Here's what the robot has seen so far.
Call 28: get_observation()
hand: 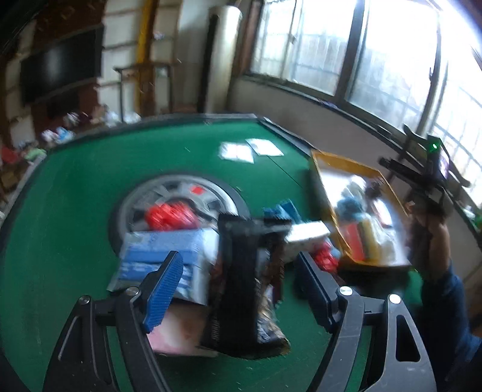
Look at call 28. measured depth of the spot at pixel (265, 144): 51.4 cm.
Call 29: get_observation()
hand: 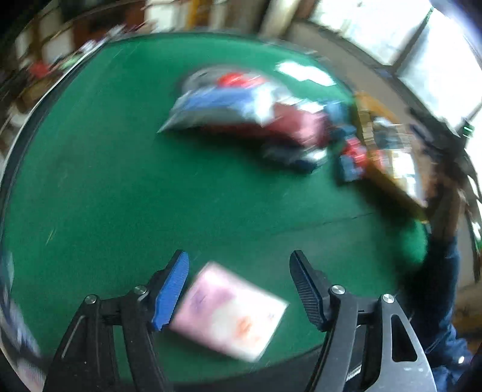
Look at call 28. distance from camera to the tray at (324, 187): 31.2 cm.
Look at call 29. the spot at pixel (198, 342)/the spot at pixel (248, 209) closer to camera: The spot at pixel (198, 342).
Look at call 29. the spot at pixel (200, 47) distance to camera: 35.4 cm.
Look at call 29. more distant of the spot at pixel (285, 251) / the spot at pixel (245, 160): The spot at pixel (245, 160).
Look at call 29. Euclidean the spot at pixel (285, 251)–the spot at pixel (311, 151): 12.3 cm.
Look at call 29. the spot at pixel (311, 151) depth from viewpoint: 20.7 cm.
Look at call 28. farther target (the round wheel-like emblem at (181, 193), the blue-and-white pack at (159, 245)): The round wheel-like emblem.
